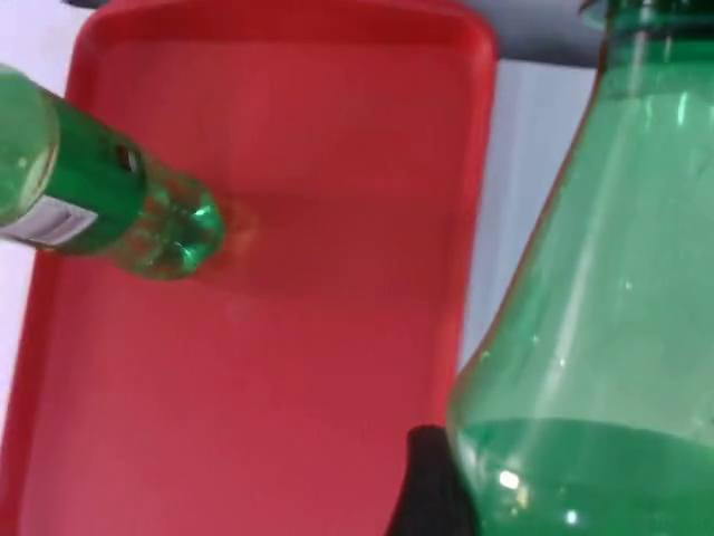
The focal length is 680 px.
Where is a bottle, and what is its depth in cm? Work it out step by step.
Pixel: (83, 192)
Opposite edges: (52, 250), (122, 135)
Span in the image = sqrt((122 - 52)**2 + (250 - 135)**2) = 135 px
Real span ~ 5.6 cm
Distance = focal length * real span / span in the image = 680 * 5.6 / 135 = 28.2 cm
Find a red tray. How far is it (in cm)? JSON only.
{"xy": [186, 408], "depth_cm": 38.9}
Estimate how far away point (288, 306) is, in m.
0.38
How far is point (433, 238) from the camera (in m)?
0.36
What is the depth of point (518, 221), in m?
0.36
